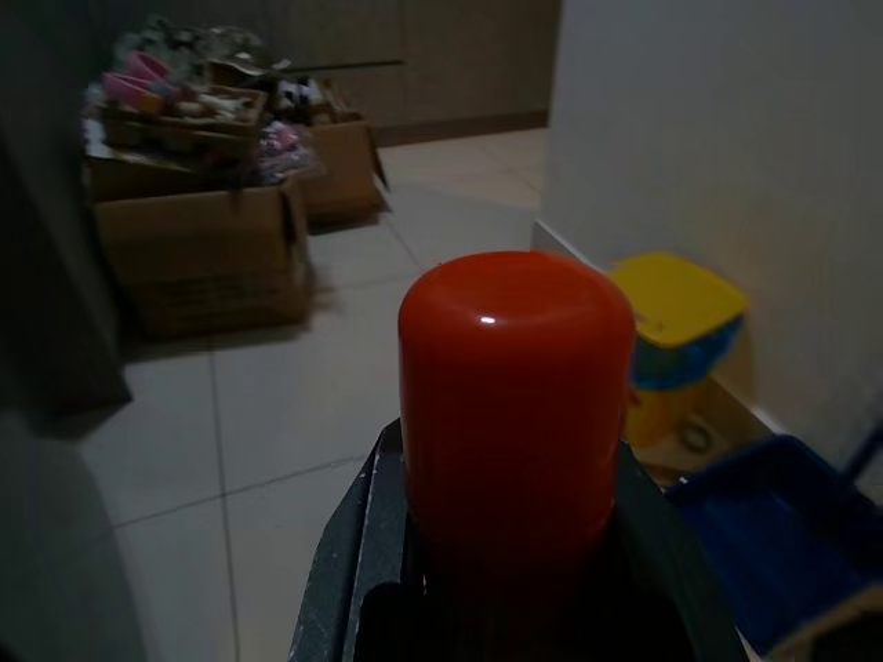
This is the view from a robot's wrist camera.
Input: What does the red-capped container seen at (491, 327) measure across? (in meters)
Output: Approximately 0.026 meters.
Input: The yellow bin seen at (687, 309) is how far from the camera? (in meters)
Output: About 0.896 meters from the camera.
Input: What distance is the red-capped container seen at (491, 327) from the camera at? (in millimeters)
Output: Somewhere near 60 millimeters.
